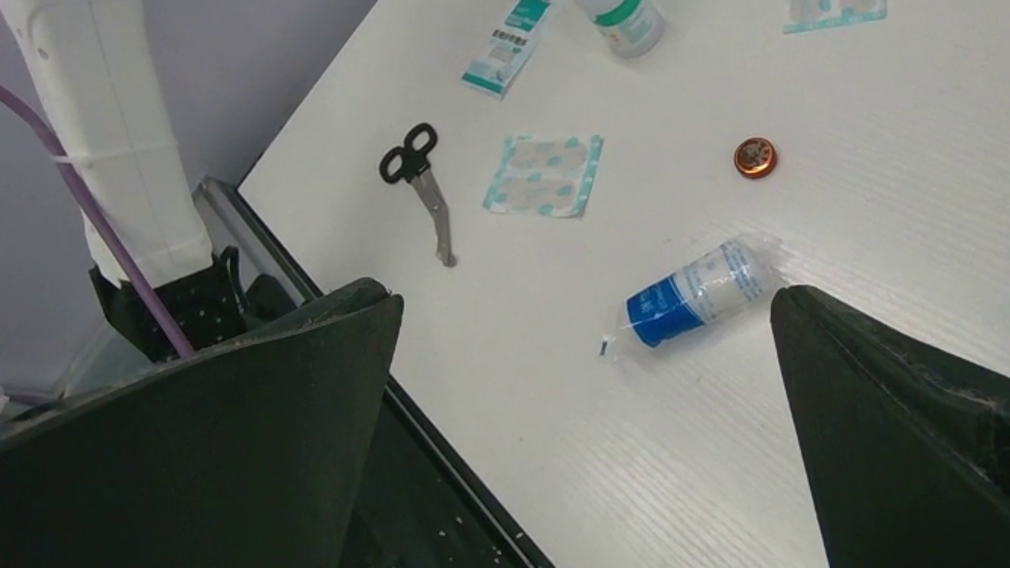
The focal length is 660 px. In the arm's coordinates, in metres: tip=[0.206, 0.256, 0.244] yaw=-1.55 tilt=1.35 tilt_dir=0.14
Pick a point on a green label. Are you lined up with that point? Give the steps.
Green label: pixel (620, 14)
Going straight down, the gripper lands at: (804, 427)
Error right in the image ≈ -0.078 m
Error up in the image ≈ 0.272 m
Image right, in the arm's axes = (cos(yaw), sin(yaw)) = (cos(-1.55), sin(-1.55)) = (0.021, -1.000)
Image up, in the arm's axes = (-sin(yaw), cos(yaw)) = (1.000, 0.021)
Move = error right * image right + error up * image up = -0.078 * (0.021, -1.000) + 0.272 * (1.000, 0.021) = (0.270, 0.084) m
Goal = tip + move = (0.206, 0.256) + (0.270, 0.084) = (0.476, 0.340) m
Distance to move = sqrt(0.270^2 + 0.084^2) = 0.283 m
Lined up (within 0.02 m)? 0.283 >= 0.02, so no
